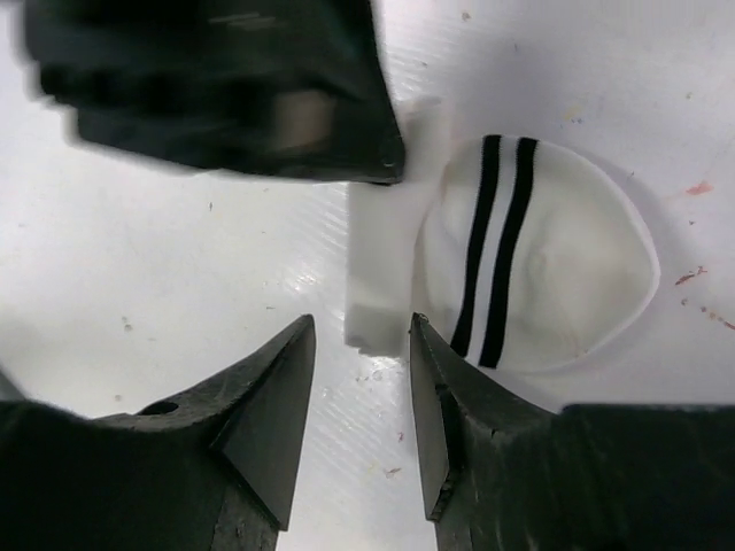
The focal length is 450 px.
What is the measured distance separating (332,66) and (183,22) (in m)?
0.045

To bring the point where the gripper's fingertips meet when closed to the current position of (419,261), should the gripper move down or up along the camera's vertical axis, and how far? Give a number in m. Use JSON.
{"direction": "up", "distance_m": 0.023}

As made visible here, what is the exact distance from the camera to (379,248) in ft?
0.586

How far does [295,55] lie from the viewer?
8.7 cm

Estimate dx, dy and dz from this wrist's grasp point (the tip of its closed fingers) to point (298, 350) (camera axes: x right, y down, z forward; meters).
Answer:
(-0.016, 0.003, -0.027)

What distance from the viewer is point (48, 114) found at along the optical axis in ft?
0.936

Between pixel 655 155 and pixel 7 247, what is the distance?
0.371 metres

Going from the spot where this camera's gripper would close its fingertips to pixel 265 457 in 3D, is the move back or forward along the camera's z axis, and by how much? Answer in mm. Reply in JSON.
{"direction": "back", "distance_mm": 60}

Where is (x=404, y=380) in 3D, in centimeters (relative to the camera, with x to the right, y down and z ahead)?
(1.1, 4.2, 17.6)

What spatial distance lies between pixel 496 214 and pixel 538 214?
14 millimetres

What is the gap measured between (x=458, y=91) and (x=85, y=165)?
0.226m

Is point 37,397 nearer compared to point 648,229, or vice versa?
point 648,229

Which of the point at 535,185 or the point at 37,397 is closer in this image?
the point at 535,185

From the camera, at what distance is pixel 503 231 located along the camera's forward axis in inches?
6.43

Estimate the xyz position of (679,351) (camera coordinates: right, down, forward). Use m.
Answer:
(0.094, 0.025, 0.139)

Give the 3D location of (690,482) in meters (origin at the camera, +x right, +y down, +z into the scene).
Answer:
(0.021, 0.014, 0.030)

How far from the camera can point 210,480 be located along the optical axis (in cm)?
6.1

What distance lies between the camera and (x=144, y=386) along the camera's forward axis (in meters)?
0.238

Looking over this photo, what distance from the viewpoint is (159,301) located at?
0.235 m

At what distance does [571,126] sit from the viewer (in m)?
0.156

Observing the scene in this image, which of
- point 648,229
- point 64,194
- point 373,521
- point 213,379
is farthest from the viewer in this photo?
point 64,194

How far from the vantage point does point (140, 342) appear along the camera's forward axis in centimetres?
24.0

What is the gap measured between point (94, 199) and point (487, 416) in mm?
271

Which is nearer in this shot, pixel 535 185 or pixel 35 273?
pixel 535 185

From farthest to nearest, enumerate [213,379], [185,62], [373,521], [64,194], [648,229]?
[64,194]
[373,521]
[648,229]
[213,379]
[185,62]

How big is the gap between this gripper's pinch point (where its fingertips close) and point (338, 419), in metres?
0.058

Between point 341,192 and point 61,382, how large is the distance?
0.214 metres
